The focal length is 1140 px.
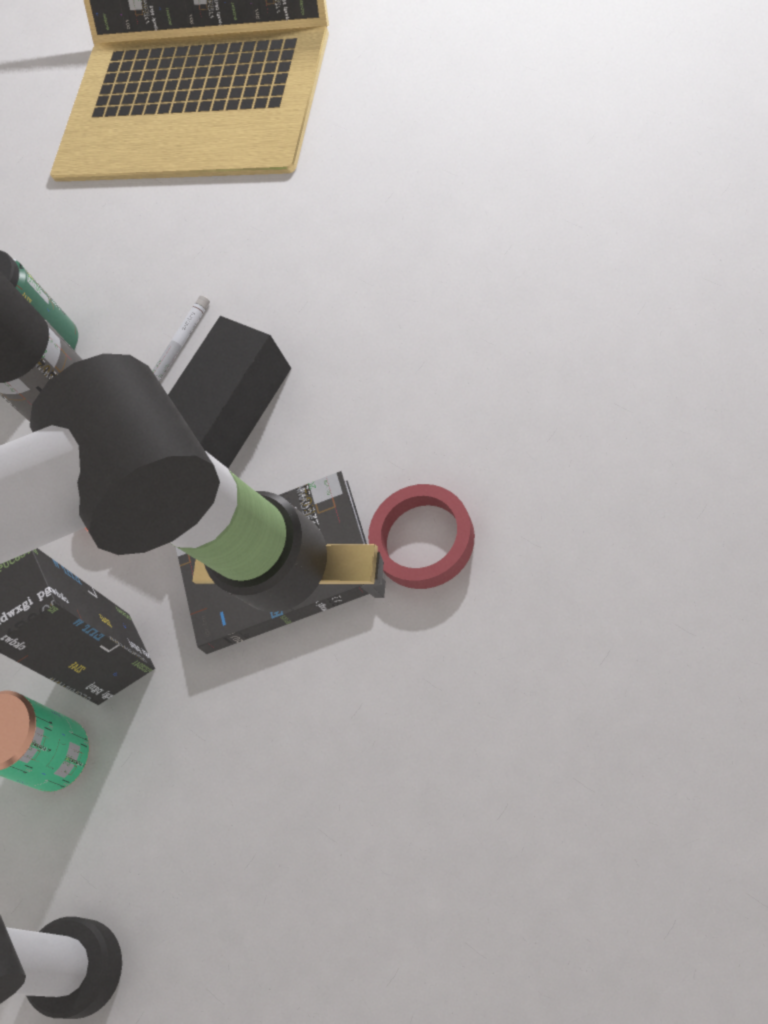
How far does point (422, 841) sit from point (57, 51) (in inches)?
46.54

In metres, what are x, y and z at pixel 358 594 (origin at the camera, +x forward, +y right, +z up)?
(1.112, -0.025, -0.080)

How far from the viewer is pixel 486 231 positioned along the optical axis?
1.260 meters

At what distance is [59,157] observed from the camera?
146.2 cm

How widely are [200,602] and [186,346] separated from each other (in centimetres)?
32.7

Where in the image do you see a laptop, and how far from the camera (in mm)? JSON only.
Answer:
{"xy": [193, 89], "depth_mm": 1451}

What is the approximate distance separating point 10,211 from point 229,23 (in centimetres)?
37.1

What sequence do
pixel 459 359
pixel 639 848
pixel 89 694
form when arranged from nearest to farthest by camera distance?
pixel 639 848 → pixel 89 694 → pixel 459 359

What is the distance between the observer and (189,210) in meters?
1.385

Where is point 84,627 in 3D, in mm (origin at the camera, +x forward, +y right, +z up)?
(1020, -268, -103)

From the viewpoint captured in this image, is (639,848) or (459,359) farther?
(459,359)

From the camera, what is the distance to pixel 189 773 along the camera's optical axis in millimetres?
1090

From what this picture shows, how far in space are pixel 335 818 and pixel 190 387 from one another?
46.3 centimetres

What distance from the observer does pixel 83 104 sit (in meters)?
1.492

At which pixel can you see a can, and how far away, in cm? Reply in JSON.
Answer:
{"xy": [39, 744], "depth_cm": 103.9}

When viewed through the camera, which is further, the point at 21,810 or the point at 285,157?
the point at 285,157

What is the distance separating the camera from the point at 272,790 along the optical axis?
106.2 cm

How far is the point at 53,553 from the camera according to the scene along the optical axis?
48.50 inches

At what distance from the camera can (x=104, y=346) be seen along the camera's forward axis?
1332mm
